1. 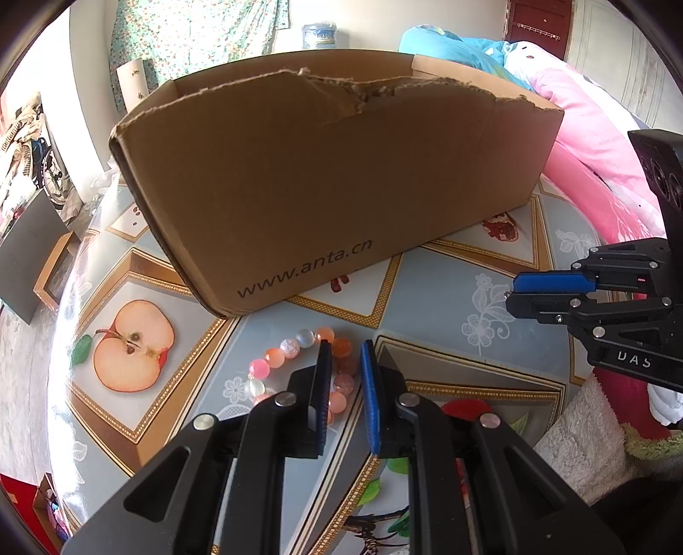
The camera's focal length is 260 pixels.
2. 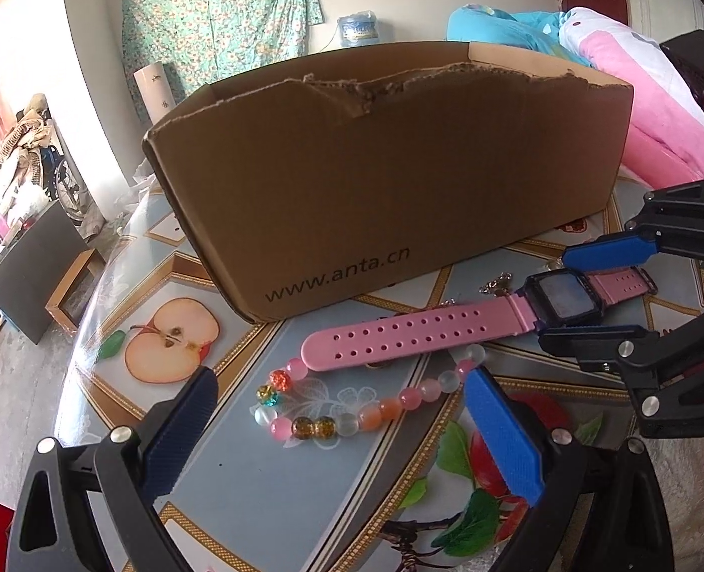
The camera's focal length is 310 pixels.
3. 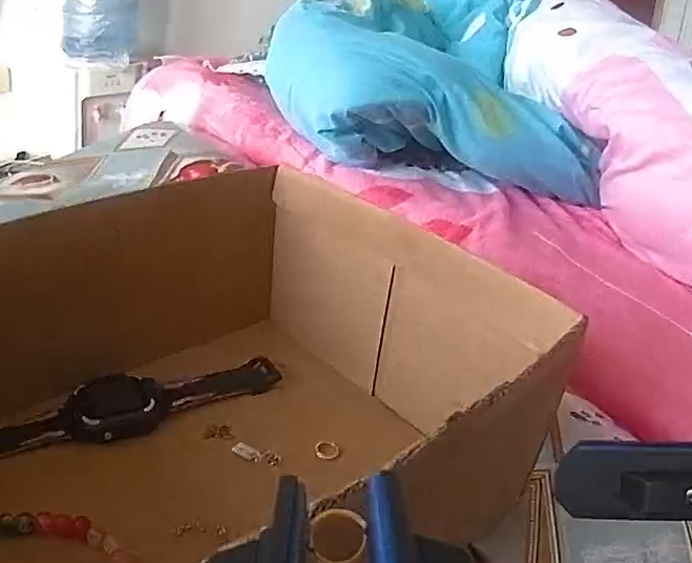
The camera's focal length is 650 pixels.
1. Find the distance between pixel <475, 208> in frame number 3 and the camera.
58.5 cm, roughly.
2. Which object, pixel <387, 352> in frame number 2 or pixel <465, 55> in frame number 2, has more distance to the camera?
Pixel <465, 55> in frame number 2, by depth.
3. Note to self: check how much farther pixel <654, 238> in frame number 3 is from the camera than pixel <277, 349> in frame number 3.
Around 13.9 cm deeper.
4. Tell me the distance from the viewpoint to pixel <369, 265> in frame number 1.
Its depth is about 16.2 cm.
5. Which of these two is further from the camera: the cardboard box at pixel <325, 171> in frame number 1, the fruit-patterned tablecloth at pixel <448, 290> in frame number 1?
I'd go with the fruit-patterned tablecloth.
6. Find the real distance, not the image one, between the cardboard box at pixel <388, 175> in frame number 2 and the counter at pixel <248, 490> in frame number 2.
Just about 14.6 cm.
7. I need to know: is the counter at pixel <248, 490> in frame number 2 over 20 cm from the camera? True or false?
False.
